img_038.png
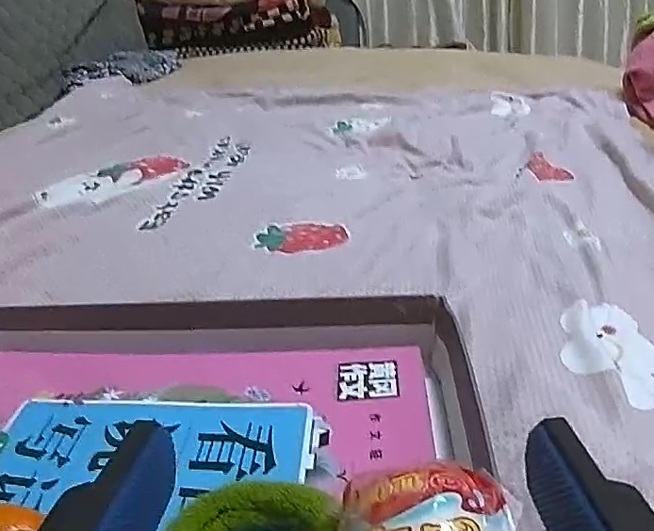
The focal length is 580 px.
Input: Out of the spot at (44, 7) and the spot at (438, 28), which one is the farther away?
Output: spot at (438, 28)
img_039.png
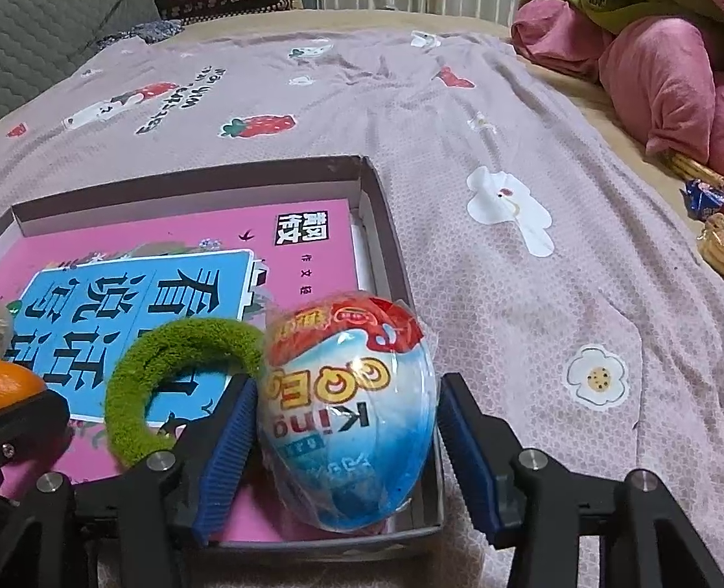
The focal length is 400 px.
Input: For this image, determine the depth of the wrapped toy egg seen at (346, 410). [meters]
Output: 0.09
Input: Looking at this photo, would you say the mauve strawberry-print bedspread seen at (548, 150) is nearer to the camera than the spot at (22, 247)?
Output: no
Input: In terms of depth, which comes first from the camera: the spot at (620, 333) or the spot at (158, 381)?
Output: spot at (158, 381)
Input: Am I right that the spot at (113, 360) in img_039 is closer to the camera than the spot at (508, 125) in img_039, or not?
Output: yes
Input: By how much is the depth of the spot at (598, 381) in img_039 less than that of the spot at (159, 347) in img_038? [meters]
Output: 0.17
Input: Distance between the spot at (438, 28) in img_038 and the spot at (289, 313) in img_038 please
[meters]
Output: 2.57
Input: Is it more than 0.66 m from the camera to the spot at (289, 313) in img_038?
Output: no
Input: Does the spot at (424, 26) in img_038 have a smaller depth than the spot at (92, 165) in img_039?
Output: no
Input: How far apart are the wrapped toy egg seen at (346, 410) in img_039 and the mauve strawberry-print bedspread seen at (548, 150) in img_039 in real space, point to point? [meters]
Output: 0.35
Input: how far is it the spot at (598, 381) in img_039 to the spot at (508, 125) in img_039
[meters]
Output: 0.30
